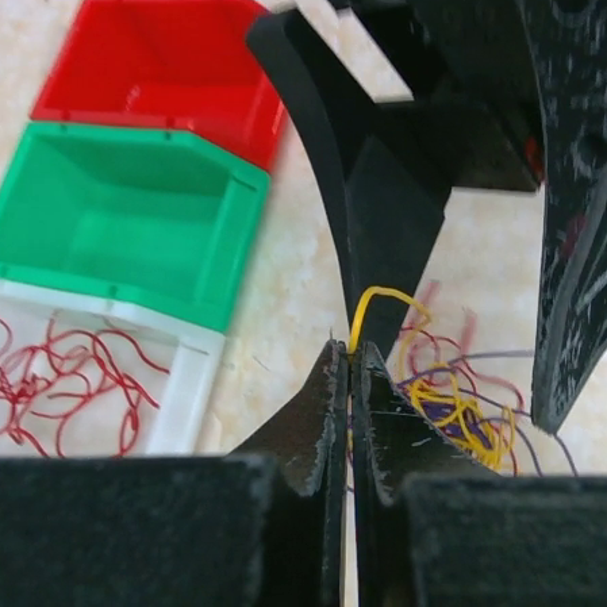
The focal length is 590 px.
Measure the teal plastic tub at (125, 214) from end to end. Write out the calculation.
Actual size ≈ 18.5 cm
Edge pixels: (3, 184), (251, 243)
Size in the image = sqrt((251 - 3)^2 + (243 - 184)^2) = 255 px
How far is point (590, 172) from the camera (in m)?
0.13
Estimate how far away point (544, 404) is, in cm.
15.5
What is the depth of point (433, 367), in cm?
38.2
